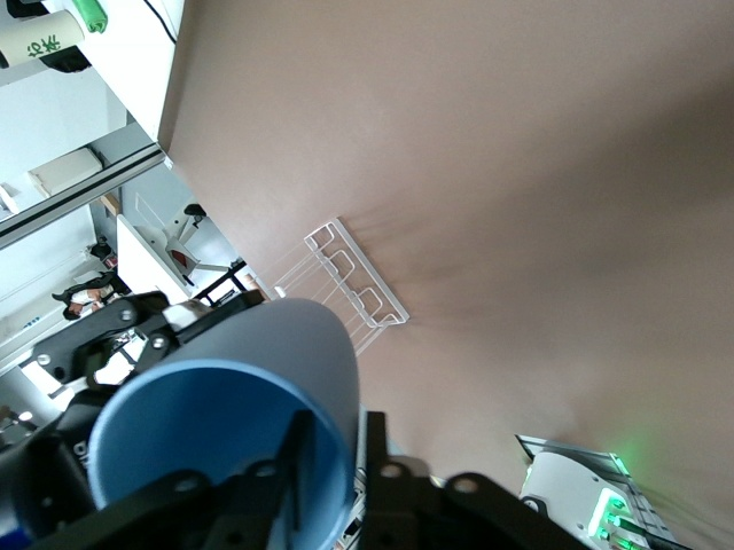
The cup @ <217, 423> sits eight inches from the camera.
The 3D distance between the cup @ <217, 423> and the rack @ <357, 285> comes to twenty-seven inches.
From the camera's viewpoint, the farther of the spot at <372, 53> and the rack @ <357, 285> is the rack @ <357, 285>.
